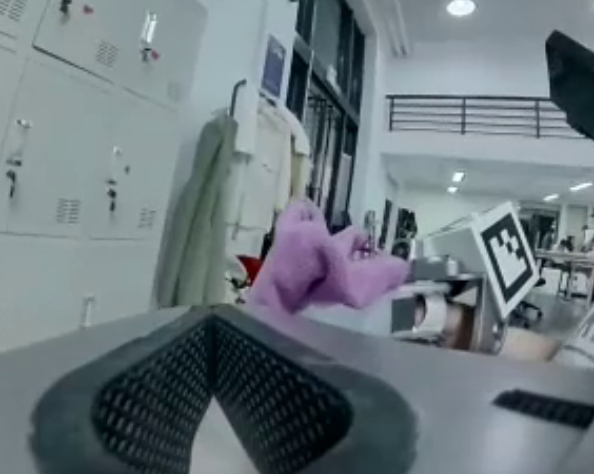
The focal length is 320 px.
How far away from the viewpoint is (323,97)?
4198 millimetres

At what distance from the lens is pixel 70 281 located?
2.515 feet

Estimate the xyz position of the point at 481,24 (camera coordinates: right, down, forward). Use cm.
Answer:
(377.4, -371.9, 505.9)

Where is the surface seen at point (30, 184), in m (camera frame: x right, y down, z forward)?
(-0.632, -0.095, 0.587)

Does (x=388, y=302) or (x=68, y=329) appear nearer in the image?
(x=388, y=302)

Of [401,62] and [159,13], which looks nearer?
[159,13]

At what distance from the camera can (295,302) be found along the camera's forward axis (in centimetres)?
17.1

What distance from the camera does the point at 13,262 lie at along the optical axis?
1.950ft

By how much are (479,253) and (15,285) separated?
0.91 m

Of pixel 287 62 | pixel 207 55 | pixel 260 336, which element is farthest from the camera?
pixel 287 62

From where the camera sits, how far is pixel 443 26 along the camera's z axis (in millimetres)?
5341

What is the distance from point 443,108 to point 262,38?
17.467 ft

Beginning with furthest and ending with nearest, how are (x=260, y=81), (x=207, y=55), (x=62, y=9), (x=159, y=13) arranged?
1. (x=260, y=81)
2. (x=207, y=55)
3. (x=159, y=13)
4. (x=62, y=9)

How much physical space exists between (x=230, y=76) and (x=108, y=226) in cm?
147.4

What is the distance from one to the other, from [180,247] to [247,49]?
4.902 feet

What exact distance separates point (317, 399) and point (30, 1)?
0.90 m

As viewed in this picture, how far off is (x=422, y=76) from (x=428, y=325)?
7.29 metres

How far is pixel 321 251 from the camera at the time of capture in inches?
6.19

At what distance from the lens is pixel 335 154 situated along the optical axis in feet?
16.30

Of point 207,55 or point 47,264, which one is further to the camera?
point 207,55

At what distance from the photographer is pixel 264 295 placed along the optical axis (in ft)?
0.54

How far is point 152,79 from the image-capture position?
0.85 meters

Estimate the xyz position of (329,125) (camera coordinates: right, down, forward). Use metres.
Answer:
(0.531, -1.625, 4.599)
